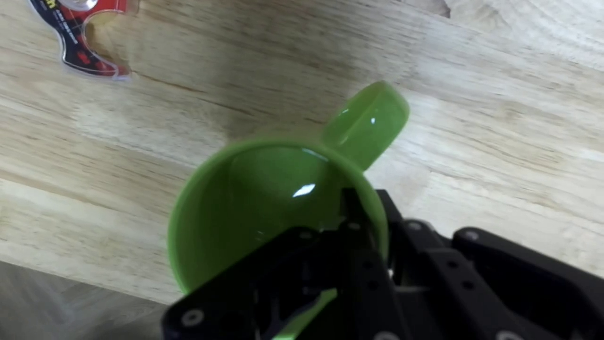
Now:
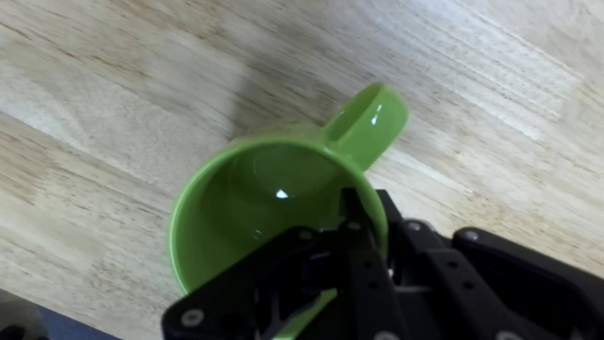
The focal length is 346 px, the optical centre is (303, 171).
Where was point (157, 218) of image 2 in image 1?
hidden
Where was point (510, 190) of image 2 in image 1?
out of view
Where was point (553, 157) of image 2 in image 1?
out of view
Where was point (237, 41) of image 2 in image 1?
[430, 79]
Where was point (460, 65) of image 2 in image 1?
out of view
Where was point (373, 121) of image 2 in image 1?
moved
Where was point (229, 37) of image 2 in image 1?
[422, 77]
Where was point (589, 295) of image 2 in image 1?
on the gripper
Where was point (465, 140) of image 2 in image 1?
out of view
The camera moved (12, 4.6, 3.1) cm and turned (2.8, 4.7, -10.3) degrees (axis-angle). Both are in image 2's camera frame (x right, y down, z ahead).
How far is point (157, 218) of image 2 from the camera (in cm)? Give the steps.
Same point in image 1: hidden, so can't triangulate
Depth by eye ≈ 24.5 cm
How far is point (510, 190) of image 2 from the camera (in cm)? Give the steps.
Same point in image 1: out of view, so can't triangulate
Depth by eye ≈ 25.0 cm
